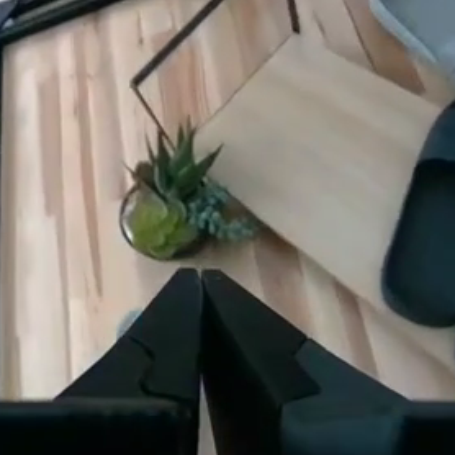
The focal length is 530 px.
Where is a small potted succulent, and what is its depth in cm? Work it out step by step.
Position in the image: (179, 210)
Edges: (119, 226), (214, 182)
Span in pixels = √((214 - 119)² + (226 - 182)²) = 105 px
True span ≈ 11.0 cm
Depth = focal length · true span / span in pixels = 530 · 11.0 / 105 = 55.5 cm
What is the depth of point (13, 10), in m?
0.85
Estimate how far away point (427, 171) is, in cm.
45.8
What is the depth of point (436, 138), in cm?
45.2
